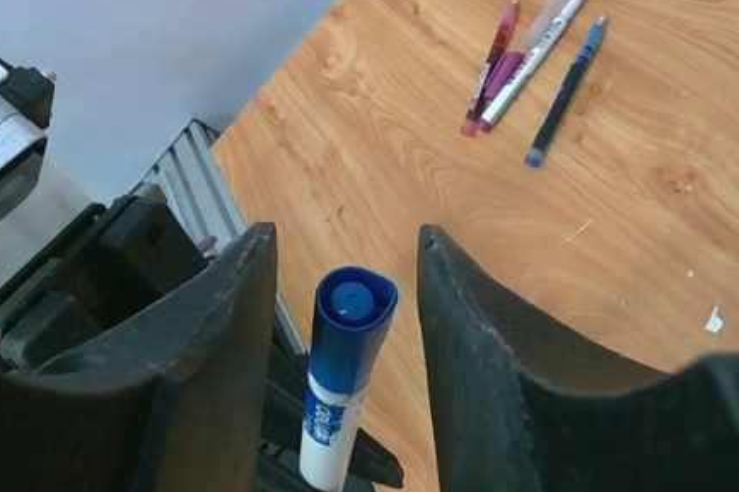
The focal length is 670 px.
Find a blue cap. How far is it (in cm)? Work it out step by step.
Location: (354, 298)
Opposite edges: (314, 318), (382, 341)
Size in pixels = √((382 − 314)² + (341 − 318)²) = 72 px
Actual size ≈ 1.5 cm
Distance from the camera = focal length × actual size / size in pixels = 670 × 1.5 / 72 = 14.0 cm
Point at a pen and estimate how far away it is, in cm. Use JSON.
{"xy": [536, 154], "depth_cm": 45.3}
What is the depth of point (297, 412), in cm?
21.2
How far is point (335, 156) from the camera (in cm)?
59.6
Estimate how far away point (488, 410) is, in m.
0.073
